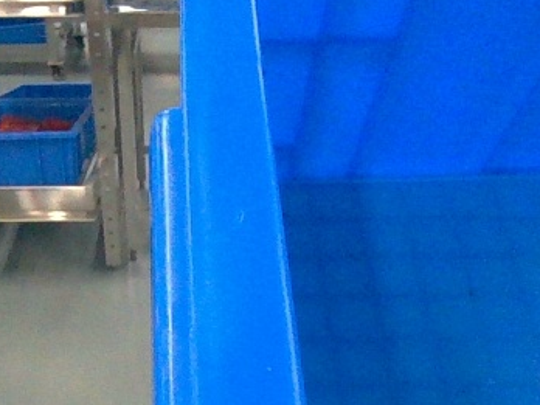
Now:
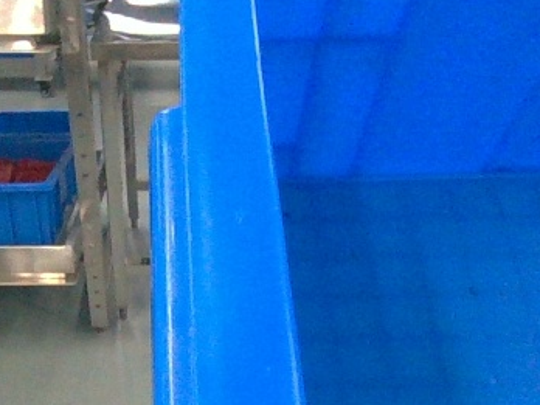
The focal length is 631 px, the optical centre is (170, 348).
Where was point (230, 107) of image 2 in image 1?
moved
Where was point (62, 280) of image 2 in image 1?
[83, 217]
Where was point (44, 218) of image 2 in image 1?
[68, 161]
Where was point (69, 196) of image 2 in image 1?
[87, 151]
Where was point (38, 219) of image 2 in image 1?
[63, 162]
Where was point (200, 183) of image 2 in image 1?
moved
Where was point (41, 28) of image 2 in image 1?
out of view
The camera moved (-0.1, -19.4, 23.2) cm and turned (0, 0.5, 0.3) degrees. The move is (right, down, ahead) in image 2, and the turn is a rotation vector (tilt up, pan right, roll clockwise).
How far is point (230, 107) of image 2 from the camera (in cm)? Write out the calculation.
In image 1: it moved, so can't triangulate
Depth ≈ 11.0 cm
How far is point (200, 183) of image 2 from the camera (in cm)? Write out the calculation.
In image 1: it moved, so can't triangulate
Depth ≈ 10.1 cm
